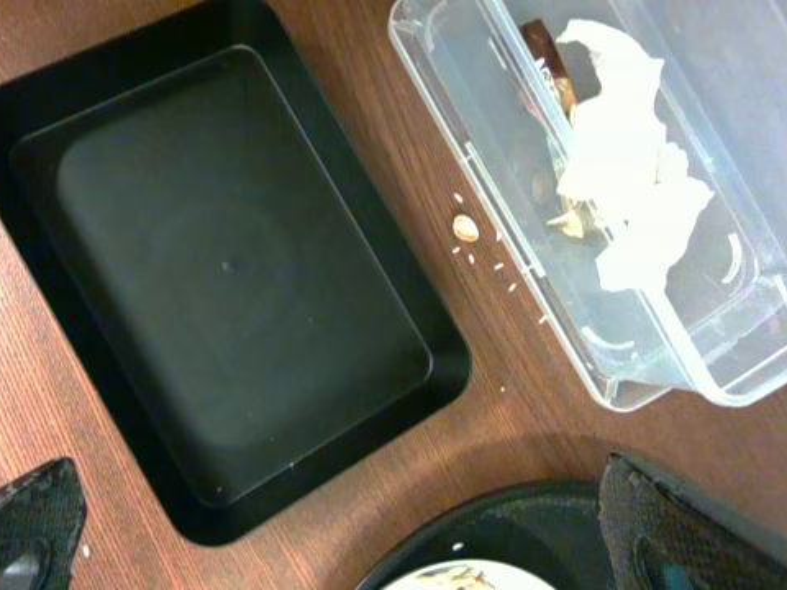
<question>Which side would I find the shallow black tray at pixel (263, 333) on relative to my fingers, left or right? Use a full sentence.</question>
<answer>In this image, the shallow black tray at pixel (263, 333) sits on the gripper's left.</answer>
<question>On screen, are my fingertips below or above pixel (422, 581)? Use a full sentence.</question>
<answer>In the photo, the fingertips are above pixel (422, 581).</answer>
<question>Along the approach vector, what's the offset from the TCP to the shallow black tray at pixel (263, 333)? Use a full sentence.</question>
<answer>The along-axis distance from the fingertips to the shallow black tray at pixel (263, 333) works out to 21.5 cm.</answer>
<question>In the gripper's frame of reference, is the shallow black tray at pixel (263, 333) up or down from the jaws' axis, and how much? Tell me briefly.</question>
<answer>It's 9.4 cm down.</answer>
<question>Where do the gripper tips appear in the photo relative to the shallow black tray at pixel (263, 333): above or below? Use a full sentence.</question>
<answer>The gripper tips appear below the shallow black tray at pixel (263, 333) in the photo.</answer>
